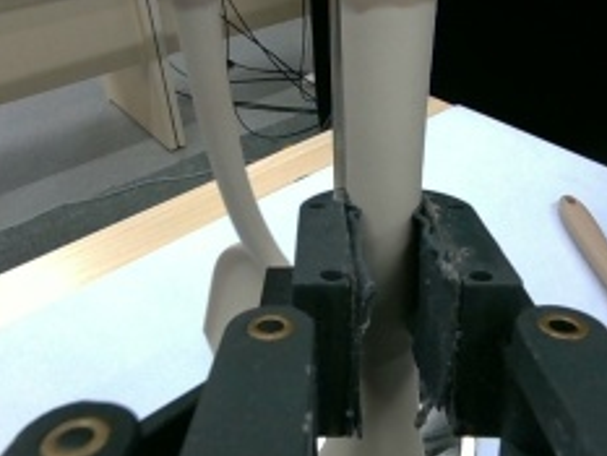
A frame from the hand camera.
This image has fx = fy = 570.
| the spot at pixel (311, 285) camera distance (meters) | 0.077 |
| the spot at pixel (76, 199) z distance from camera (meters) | 1.690 |
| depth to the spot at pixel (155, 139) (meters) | 1.940 |
